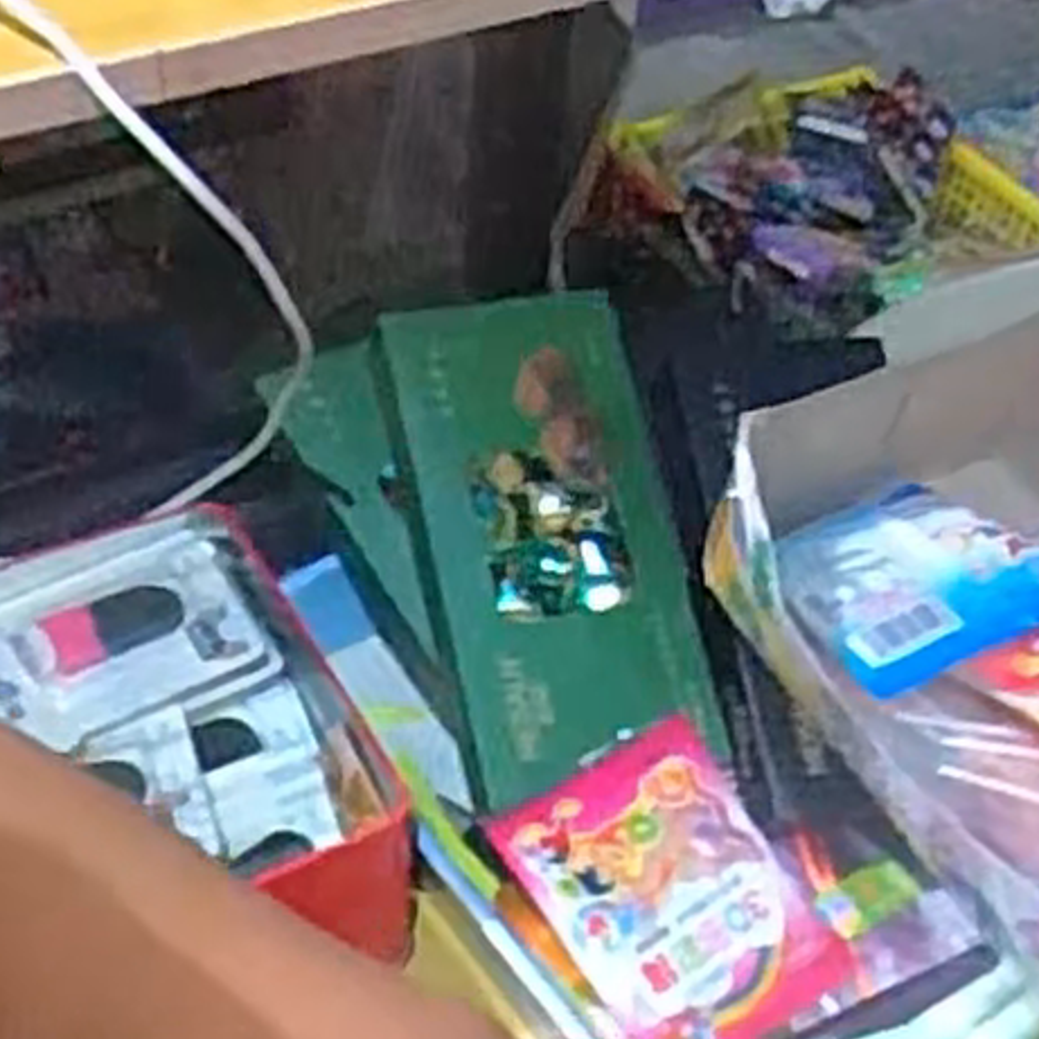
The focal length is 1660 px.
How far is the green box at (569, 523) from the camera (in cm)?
56.9
